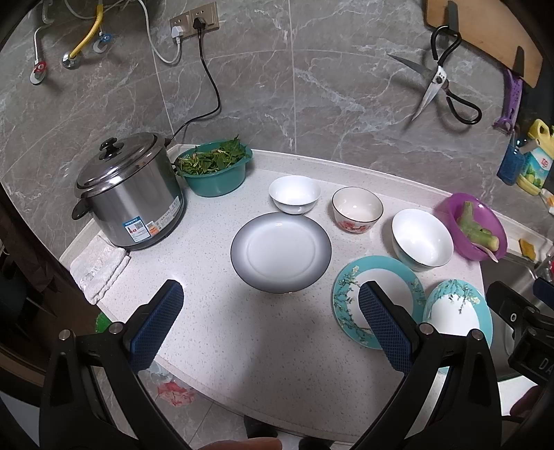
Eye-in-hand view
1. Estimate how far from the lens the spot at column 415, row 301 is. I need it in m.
I'd say 0.336 m.
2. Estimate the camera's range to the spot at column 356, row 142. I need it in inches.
Estimated at 18.4 in.
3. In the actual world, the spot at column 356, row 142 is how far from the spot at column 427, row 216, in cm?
Approximately 25.8 cm.
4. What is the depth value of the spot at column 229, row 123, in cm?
It's about 56.4 cm away.
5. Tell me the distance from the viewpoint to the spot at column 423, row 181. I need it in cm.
Somewhere near 45.0 cm.
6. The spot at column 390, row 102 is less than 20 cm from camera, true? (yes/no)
No
